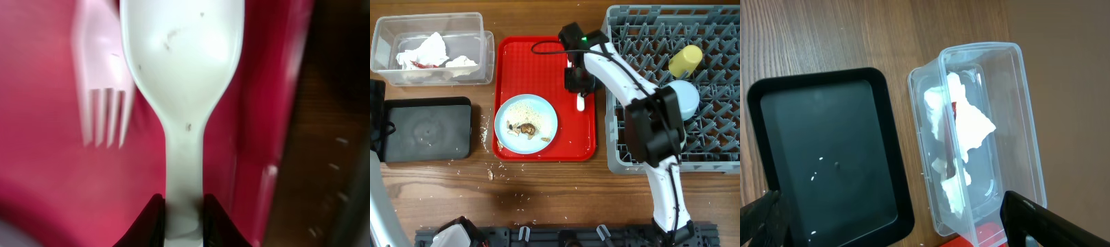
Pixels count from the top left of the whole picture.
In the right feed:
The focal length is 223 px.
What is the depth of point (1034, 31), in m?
0.490
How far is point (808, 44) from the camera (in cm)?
33.7
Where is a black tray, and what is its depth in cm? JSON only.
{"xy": [830, 158], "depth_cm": 34.2}
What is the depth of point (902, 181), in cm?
37.5
